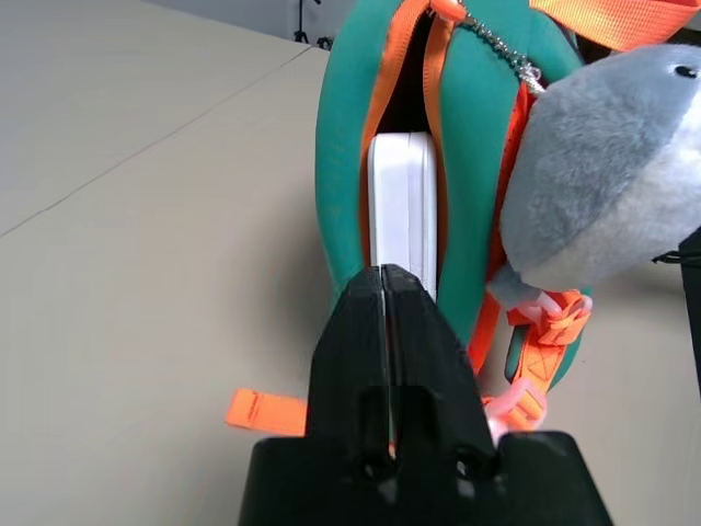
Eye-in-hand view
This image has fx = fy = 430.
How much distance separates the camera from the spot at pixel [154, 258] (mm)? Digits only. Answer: 371
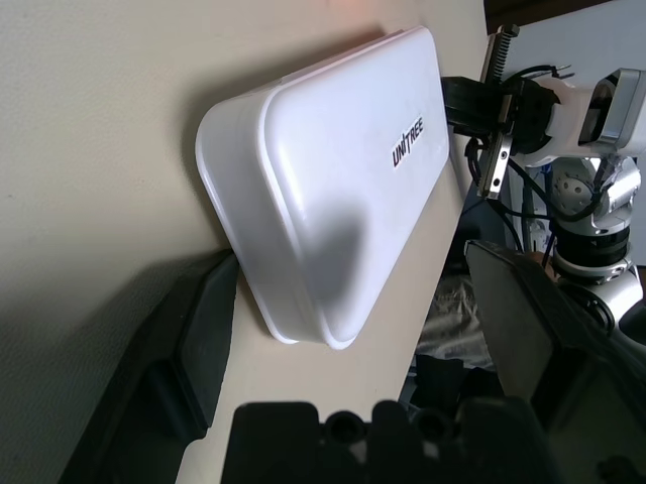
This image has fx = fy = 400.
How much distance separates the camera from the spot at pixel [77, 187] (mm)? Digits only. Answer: 92
